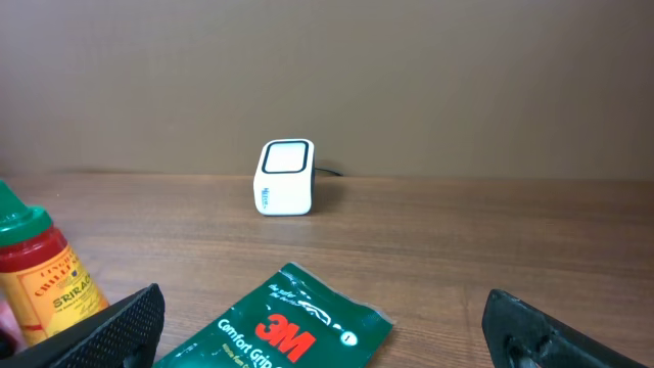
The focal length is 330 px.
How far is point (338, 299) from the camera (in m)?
0.33
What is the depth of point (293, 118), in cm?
61.8
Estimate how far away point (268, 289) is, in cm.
34.5
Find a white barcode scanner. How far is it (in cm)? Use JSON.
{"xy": [284, 174], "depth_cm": 51.6}
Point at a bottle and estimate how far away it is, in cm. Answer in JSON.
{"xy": [55, 296], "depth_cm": 25.3}
